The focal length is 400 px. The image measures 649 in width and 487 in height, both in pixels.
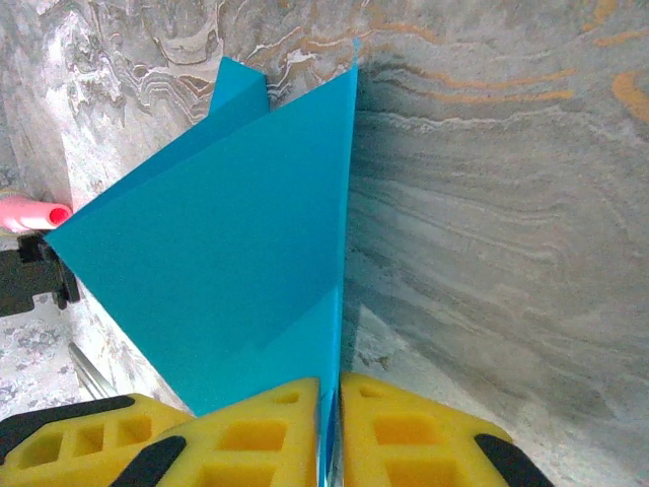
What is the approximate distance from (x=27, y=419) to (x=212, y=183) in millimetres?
106

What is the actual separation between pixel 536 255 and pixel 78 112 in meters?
0.295

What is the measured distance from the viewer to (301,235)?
98 millimetres

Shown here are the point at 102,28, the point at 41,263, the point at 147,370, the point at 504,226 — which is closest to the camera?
the point at 504,226

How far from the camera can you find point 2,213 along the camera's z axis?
401 mm

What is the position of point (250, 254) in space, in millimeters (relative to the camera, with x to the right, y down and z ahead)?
(-18, 2, 96)

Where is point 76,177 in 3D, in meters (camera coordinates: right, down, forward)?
(-0.198, -0.053, 0.312)

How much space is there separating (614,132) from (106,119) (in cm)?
24.7

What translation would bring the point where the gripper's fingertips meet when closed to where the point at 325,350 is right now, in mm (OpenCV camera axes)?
(-1, -6, 17)

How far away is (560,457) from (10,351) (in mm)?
668

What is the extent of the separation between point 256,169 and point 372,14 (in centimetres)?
4.5

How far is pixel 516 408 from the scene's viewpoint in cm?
9.0

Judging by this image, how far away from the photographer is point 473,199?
0.280 feet

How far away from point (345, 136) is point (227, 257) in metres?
0.040

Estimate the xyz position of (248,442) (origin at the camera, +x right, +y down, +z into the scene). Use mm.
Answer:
(-14, 37, 72)

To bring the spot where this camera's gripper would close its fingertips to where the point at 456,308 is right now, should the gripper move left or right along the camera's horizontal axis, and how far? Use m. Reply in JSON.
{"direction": "right", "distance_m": 0.030}

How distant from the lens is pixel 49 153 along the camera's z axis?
1.183 ft

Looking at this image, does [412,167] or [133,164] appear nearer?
[412,167]

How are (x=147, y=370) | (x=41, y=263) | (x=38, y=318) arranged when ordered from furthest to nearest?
(x=38, y=318) → (x=41, y=263) → (x=147, y=370)

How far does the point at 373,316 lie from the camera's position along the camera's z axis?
0.116 m

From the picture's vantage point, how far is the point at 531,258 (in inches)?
3.13

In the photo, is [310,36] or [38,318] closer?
[310,36]

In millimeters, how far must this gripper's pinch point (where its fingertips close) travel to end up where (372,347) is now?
29

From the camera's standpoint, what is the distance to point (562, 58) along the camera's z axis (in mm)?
67

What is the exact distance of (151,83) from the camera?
17.9 centimetres

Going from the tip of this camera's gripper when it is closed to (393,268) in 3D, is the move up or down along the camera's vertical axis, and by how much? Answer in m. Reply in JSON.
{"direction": "up", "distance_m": 0.029}

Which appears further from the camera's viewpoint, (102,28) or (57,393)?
(57,393)
